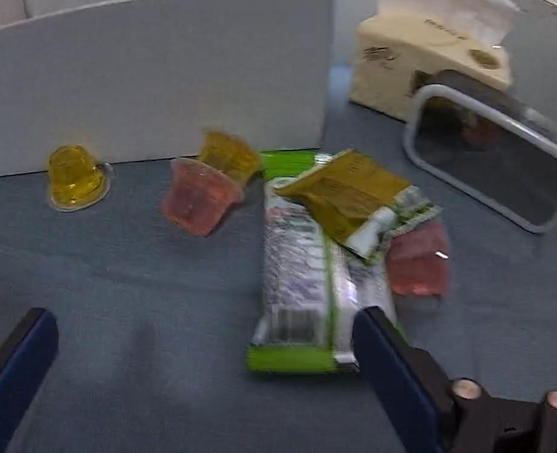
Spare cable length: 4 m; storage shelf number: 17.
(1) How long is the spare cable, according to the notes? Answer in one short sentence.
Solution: The spare cable is 4 m long.
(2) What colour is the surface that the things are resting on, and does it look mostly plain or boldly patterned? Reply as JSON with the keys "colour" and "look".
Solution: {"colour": "dark blue-grey", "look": "mostly plain"}
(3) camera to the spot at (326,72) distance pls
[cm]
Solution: About 22.6cm.
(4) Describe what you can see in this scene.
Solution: Several small snack items lie on a dark blue-grey surface, including small yellow and pinkish cups and green, white and gold packets. Behind them are a large white panel or box, a cream tissue box and a clear-sided container with a pale rim. Dark gripper fingers reach in from the bottom of the view.
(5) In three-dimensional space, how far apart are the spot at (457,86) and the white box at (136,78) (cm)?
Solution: About 21.2cm.
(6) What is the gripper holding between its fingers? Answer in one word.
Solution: Nothing
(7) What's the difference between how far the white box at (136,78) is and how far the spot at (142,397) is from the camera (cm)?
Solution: About 5.3cm.
